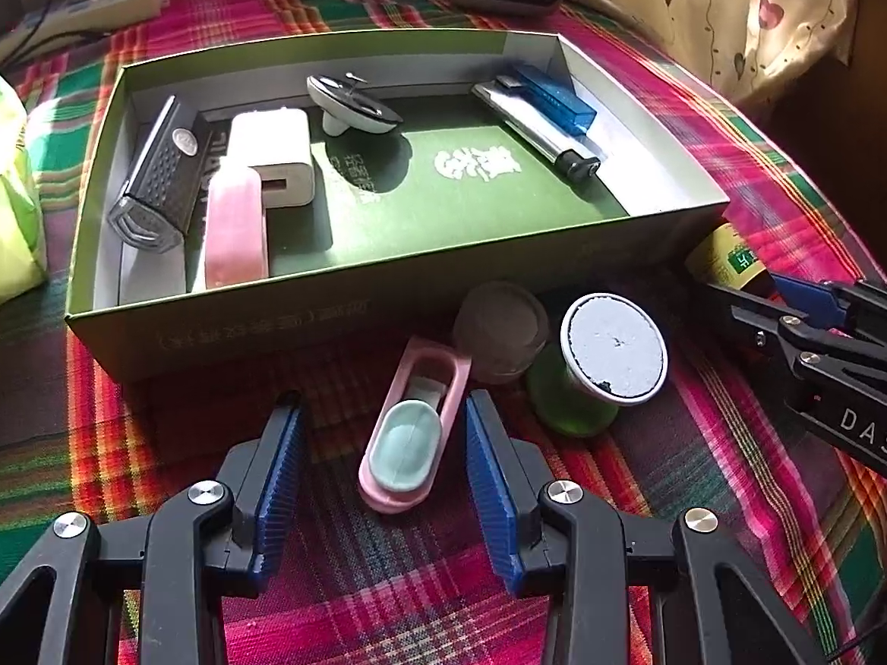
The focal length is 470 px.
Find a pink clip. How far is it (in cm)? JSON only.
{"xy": [447, 370], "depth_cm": 13.0}
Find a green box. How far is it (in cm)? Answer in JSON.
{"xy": [439, 206], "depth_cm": 18.2}
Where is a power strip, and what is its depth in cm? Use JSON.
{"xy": [135, 1], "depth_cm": 29.3}
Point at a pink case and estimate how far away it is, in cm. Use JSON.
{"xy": [236, 234], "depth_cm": 13.4}
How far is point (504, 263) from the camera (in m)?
0.134
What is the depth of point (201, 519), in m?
0.069
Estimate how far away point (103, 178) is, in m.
0.145
